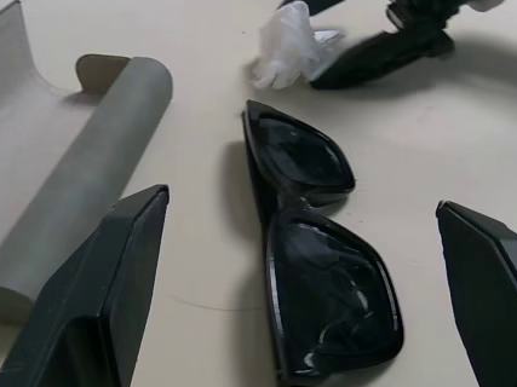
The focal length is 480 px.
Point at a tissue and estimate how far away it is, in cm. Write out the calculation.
Location: (294, 51)
Edge pixels: (261, 88), (311, 28)
Apparent size = √((311 − 261)² + (88 − 28)²) = 78 px
True size ≈ 4.8 cm
Distance = focal length × true size ÷ apparent size = 480 × 4.8 ÷ 78 = 29.5 cm
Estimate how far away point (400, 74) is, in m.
0.313
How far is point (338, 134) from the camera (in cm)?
26.9
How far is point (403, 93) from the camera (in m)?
0.298
